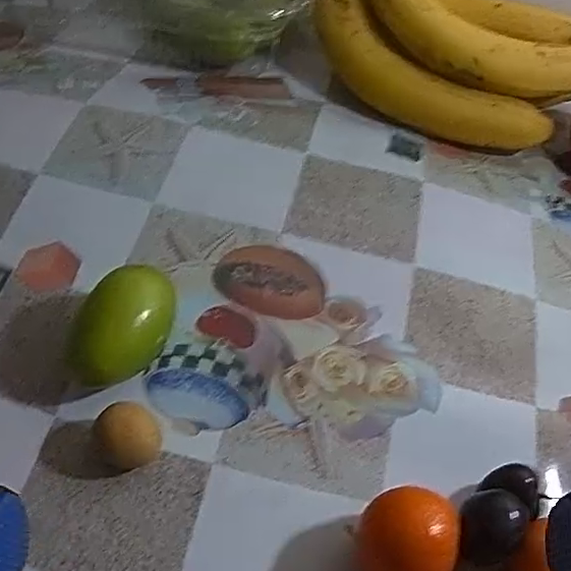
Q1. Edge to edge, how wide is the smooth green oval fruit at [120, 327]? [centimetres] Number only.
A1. 3.5

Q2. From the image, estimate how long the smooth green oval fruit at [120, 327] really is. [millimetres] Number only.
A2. 51

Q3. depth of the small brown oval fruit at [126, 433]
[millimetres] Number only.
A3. 214

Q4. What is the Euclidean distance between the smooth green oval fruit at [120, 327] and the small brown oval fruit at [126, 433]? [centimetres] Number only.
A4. 4.0

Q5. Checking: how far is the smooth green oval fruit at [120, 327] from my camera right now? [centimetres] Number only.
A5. 22.8

